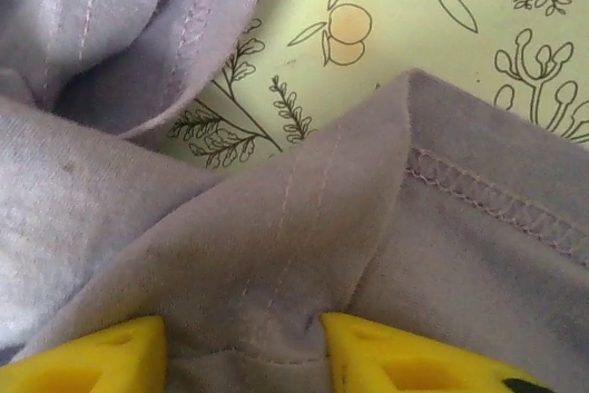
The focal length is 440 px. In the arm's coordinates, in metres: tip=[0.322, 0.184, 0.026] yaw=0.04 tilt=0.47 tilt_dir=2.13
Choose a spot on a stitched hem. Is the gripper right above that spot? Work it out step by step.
Stitched hem: pixel (507, 207)
Spot straight below the gripper: (242, 334)
Offset right in the picture ≈ 0.052 m
Offset up in the picture ≈ 0.027 m
Picture right, in the arm's axes = (cos(yaw), sin(yaw)) = (cos(0.04), sin(0.04)) = (0.999, 0.040)
Picture up, in the arm's axes = (-sin(yaw), cos(yaw)) = (-0.040, 0.999)
Move = offset right * picture right + offset up * picture up = 0.052 * (0.999, 0.040) + 0.027 * (-0.040, 0.999) = (0.051, 0.029) m
New position = tip + move = (0.322, 0.184) + (0.051, 0.029) = (0.373, 0.213) m
Length of the move = sqrt(0.051^2 + 0.029^2) = 0.059 m
Lined up (within 0.02 m)? 0.059 >= 0.02, so no
